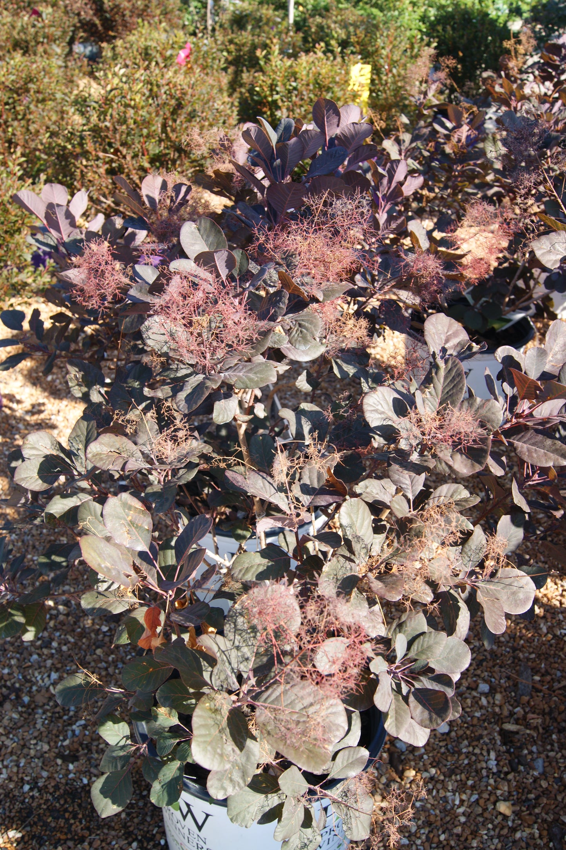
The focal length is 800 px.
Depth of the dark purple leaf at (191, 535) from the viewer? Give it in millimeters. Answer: About 889 mm from the camera.
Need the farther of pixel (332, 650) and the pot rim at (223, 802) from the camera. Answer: That's the pot rim at (223, 802).
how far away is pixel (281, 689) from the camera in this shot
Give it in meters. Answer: I'd estimate 0.782 m.
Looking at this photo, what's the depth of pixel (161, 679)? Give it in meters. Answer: Approximately 0.889 m.
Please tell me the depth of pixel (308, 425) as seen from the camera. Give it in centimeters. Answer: It's 97.2 cm away.
